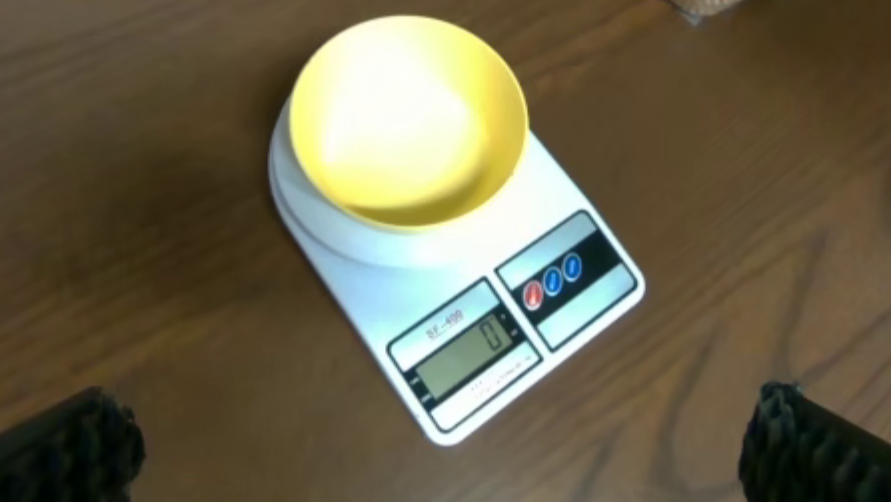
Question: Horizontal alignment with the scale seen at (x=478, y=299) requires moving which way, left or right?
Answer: right

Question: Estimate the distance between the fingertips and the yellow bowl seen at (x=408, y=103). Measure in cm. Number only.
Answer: 29.3

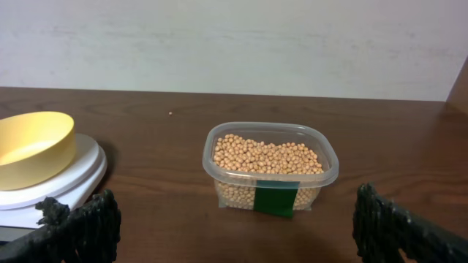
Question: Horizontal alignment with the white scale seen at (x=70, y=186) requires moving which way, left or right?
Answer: left

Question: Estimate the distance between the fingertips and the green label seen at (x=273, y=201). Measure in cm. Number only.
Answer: 19.6

